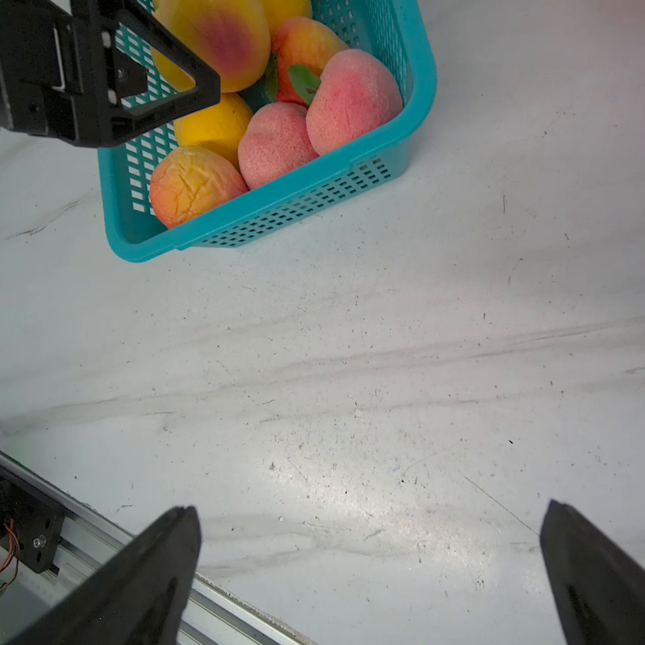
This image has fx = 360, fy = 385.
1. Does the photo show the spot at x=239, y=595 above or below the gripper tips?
Below
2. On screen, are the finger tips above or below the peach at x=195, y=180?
Below
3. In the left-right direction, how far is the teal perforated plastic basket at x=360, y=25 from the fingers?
Left by 1.2 cm
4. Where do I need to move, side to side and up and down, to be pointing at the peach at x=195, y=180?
Left by 13.3 cm, up by 5.6 cm
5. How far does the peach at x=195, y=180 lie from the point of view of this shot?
27.3 cm
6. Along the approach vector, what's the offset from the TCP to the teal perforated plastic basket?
36.9 cm
